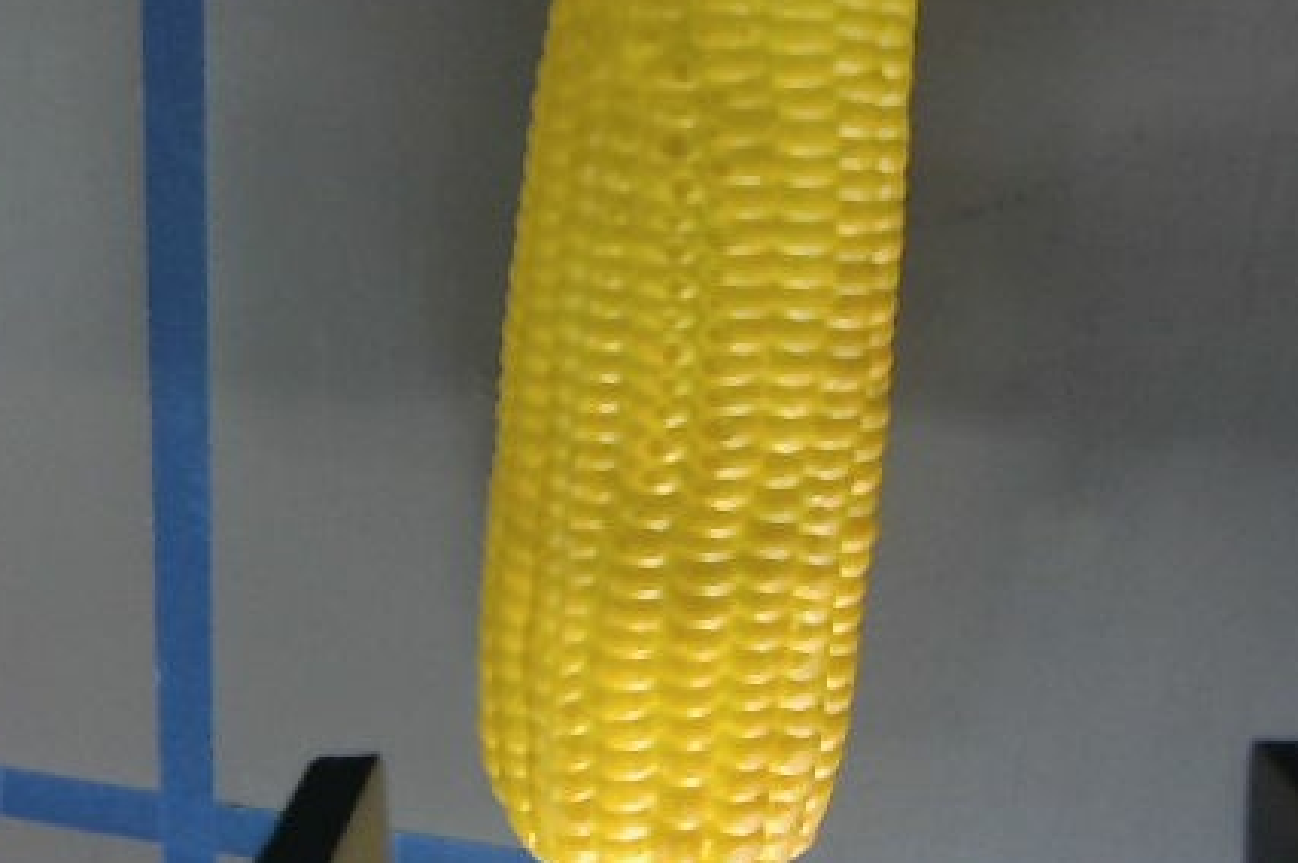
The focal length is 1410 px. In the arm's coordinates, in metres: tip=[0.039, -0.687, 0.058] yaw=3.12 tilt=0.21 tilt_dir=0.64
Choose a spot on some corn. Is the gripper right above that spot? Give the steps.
Corn: at (709, 211)
Where the gripper would land: (816, 707)
Error right in the picture ≈ -0.012 m
Error up in the picture ≈ 0.064 m
Picture right, in the arm's axes = (cos(yaw), sin(yaw)) = (cos(3.12), sin(3.12)) = (-1.000, 0.022)
Picture up, in the arm's axes = (-sin(yaw), cos(yaw)) = (-0.022, -1.000)
Move = error right * picture right + error up * picture up = -0.012 * (-1.000, 0.022) + 0.064 * (-0.022, -1.000) = (0.011, -0.064) m
Target = tip + move = (0.039, -0.687) + (0.011, -0.064) = (0.050, -0.751) m
Distance to move = sqrt(0.011^2 + (-0.064)^2) = 0.065 m
Lined up (within 0.02 m)? 0.065 >= 0.02, so no
